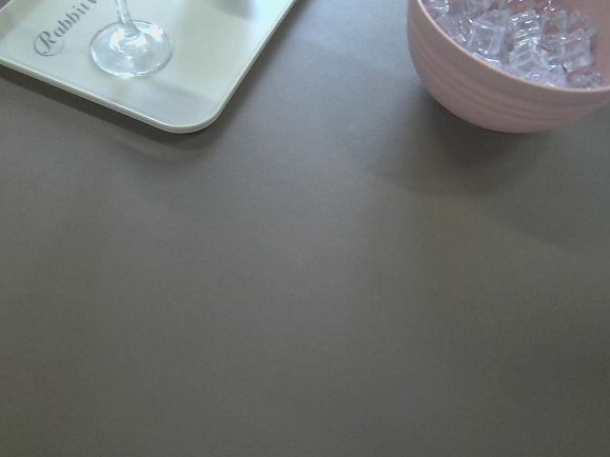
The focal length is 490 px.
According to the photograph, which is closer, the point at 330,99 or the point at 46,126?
the point at 46,126

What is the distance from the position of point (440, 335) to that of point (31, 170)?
1.103 ft

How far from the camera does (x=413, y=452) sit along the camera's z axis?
312 millimetres

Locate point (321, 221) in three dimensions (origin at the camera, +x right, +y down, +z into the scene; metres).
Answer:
(0.013, -0.005, 0.388)

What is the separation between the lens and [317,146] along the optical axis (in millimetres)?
424

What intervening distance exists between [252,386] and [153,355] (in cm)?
6.9

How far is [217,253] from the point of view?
1.198 feet

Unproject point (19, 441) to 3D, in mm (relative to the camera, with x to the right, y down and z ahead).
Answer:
(-173, 129, 291)

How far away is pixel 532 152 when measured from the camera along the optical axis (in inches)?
17.56

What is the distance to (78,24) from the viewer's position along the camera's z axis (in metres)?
0.46

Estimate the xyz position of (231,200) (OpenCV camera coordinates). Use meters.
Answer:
(-0.059, -0.022, 0.389)

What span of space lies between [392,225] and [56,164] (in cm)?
27.1

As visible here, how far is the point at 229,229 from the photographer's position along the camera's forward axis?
37.7 centimetres

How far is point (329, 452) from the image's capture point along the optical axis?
1.007 feet

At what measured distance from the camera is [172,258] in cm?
35.9

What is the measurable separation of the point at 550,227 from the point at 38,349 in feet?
1.30

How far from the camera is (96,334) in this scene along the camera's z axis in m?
0.33

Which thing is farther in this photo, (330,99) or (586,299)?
(330,99)

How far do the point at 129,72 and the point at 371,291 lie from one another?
0.935ft

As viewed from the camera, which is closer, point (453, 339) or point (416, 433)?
point (416, 433)

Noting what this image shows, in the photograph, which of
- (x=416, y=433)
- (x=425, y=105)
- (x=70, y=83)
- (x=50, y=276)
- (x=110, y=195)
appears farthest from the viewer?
(x=425, y=105)

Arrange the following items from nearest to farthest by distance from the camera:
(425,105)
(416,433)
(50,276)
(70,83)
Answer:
(416,433) → (50,276) → (70,83) → (425,105)

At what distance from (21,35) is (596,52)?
50.9cm
